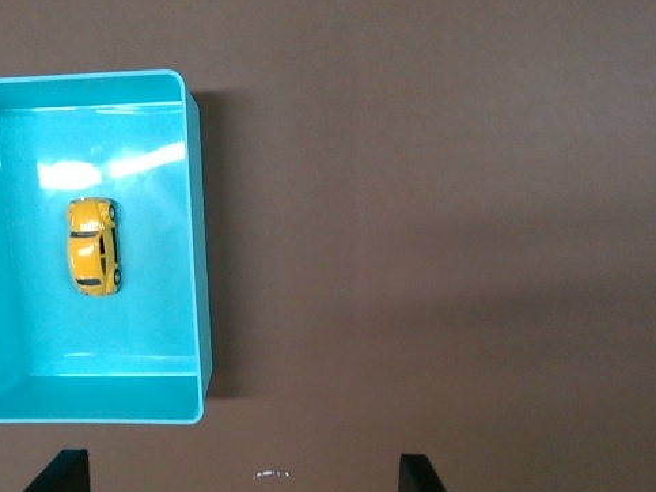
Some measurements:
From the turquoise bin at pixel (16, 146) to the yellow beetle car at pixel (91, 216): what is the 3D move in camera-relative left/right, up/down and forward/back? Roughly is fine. right 9 cm, down 8 cm and back 2 cm
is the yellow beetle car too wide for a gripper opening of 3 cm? yep
